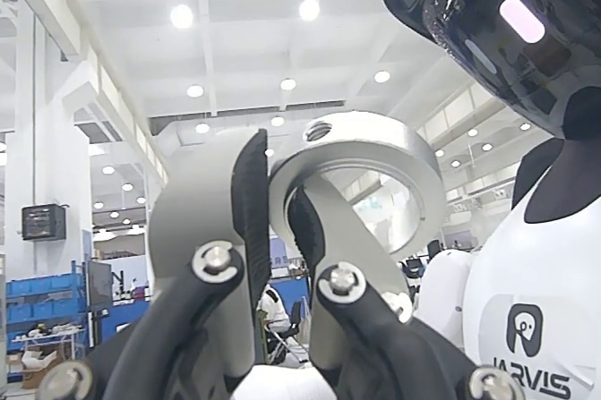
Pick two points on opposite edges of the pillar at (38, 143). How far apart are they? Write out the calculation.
Actual size ≈ 126.3 cm
Edge pixels: (6, 143), (88, 144)
Size in the image = sqrt((88 - 6)^2 + (144 - 143)^2) = 82 px
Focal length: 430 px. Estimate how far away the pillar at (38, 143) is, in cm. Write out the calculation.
Distance from the camera = focal length * actual size / size in the image = 430 * 126.3 / 82 = 662.3 cm
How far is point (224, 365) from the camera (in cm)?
9.4
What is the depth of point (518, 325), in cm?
27.0
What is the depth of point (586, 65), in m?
0.296
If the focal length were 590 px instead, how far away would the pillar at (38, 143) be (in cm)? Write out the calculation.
Distance from the camera = focal length * actual size / size in the image = 590 * 126.3 / 82 = 908.7 cm
